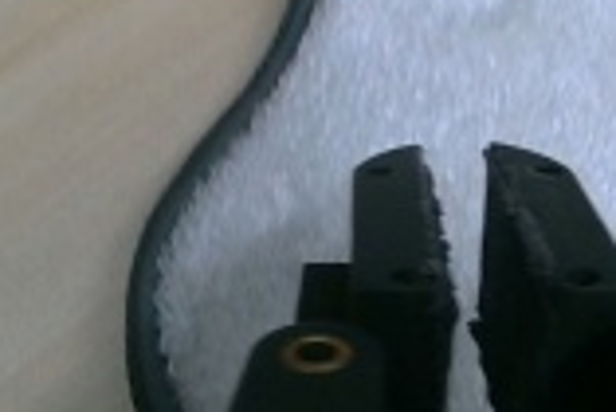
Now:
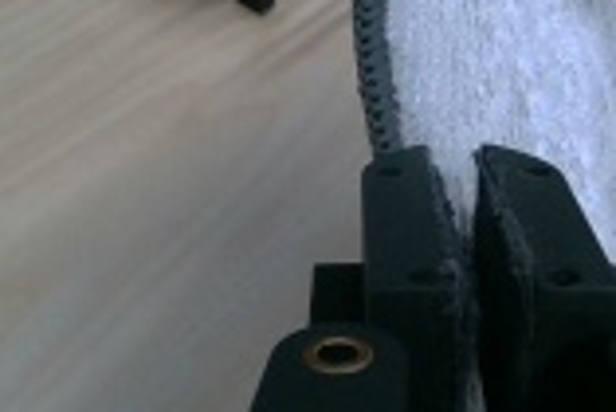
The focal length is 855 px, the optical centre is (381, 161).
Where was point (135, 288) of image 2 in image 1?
out of view
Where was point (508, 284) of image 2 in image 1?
on the gripper
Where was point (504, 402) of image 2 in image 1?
on the gripper
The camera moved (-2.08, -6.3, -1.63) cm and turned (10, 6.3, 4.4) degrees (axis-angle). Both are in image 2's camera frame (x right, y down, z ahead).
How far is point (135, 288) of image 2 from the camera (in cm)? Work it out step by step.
Same point in image 1: out of view, so can't triangulate
Estimated depth ≈ 20.0 cm
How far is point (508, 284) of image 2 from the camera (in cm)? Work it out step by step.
Same point in image 1: it moves with the camera, so can't triangulate
Estimated depth ≈ 8.6 cm
